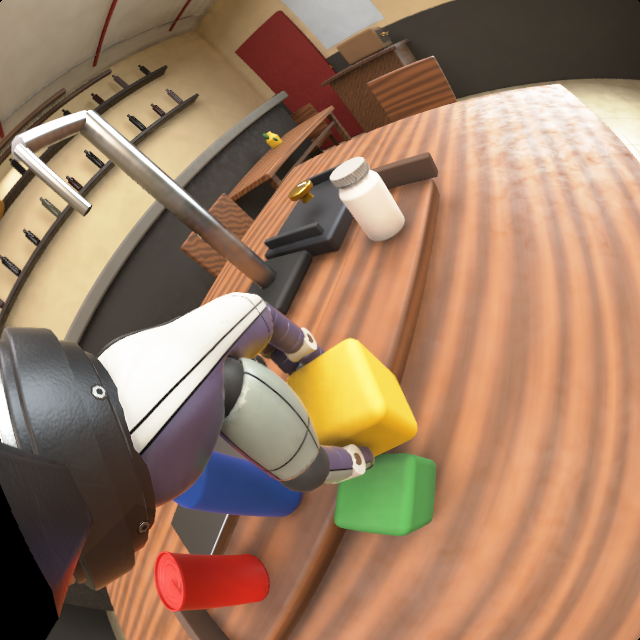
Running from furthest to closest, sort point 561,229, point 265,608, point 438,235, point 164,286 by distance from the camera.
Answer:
point 164,286, point 438,235, point 561,229, point 265,608

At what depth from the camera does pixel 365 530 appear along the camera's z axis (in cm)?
14.9

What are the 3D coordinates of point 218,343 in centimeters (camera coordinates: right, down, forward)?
(-3.2, 0.7, 8.0)

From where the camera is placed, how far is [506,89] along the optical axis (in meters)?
1.832

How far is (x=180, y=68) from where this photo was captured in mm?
2187

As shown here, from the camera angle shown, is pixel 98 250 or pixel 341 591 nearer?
pixel 341 591

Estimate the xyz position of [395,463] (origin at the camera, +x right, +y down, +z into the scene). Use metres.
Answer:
(0.052, 0.099, 0.165)

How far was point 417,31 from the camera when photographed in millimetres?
1705

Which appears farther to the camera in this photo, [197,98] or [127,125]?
[197,98]

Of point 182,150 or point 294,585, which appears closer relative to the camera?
point 294,585

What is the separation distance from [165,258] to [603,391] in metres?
2.084

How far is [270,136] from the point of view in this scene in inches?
77.66

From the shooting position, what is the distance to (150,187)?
0.333 meters

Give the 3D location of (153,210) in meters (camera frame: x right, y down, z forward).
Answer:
(-1.133, -0.745, 1.506)

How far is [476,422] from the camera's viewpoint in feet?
0.678

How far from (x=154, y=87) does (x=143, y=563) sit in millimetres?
4153

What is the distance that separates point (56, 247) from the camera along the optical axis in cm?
161.8

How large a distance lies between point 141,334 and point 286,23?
4.240 metres

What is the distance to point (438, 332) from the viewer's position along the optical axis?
281 millimetres

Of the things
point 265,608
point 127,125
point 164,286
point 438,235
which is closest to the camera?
point 265,608

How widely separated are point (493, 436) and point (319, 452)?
0.609ft

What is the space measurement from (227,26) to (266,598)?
5038mm

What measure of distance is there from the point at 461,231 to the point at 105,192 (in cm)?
307.4
